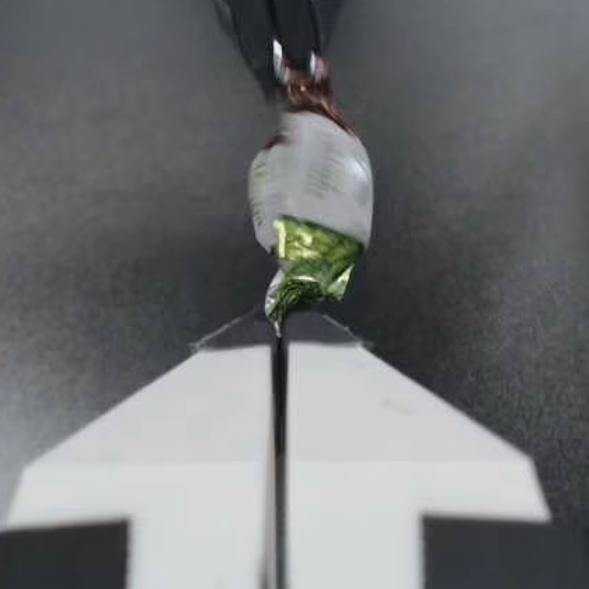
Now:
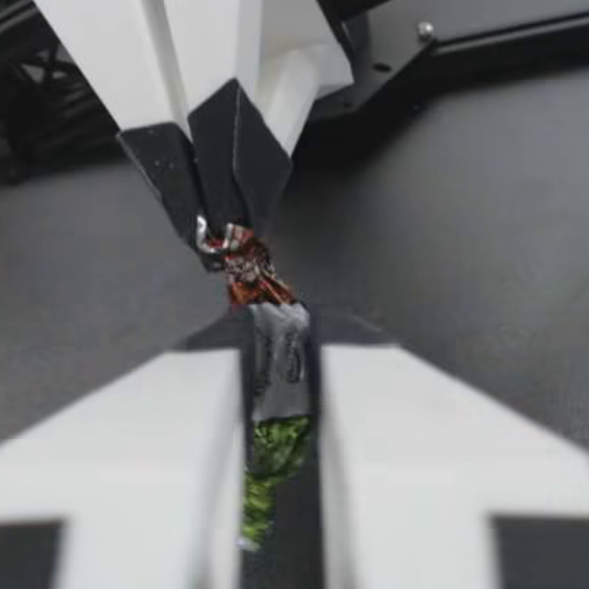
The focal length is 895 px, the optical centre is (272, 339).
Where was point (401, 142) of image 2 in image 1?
out of view
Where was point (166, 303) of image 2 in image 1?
[147, 87]
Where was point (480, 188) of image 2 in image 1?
out of view
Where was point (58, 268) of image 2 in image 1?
[33, 43]
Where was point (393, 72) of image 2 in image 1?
out of view
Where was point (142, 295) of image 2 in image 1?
[122, 77]
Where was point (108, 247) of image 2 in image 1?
[86, 23]
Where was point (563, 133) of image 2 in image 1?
out of view
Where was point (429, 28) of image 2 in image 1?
out of view
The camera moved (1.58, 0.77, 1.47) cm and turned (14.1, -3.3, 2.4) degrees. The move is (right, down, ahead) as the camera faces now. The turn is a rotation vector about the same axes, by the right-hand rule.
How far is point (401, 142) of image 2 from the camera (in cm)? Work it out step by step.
In image 1: out of view, so can't triangulate
Depth by eye ≈ 53.8 cm
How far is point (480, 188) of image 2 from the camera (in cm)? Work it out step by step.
In image 1: out of view, so can't triangulate
Depth by eye ≈ 49.9 cm
